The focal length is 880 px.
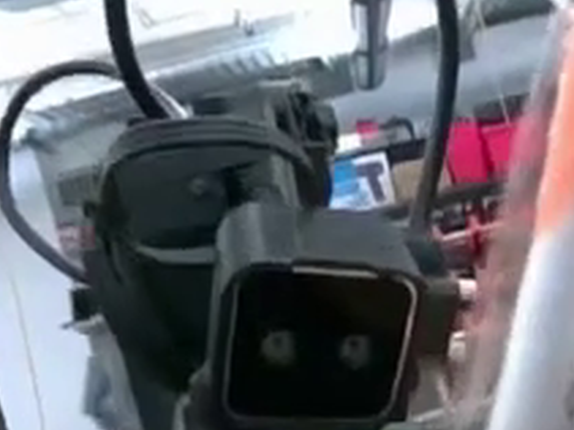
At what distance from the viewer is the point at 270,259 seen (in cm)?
20.3

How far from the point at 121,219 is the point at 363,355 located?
0.092m

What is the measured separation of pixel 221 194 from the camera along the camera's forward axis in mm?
267

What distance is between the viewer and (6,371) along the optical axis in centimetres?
493.8

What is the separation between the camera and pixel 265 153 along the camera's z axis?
0.272 m

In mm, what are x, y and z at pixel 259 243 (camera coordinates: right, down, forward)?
(-6, 7, 209)

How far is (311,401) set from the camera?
218mm

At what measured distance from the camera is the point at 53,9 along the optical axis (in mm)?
4360

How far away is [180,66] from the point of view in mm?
4516

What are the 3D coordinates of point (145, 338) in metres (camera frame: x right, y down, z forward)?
(-0.042, 0.038, 0.275)

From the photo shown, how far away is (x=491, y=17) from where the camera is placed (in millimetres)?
4452

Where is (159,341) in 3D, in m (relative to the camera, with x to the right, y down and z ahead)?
(-0.038, 0.039, 0.272)

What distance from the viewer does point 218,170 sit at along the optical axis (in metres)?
0.266
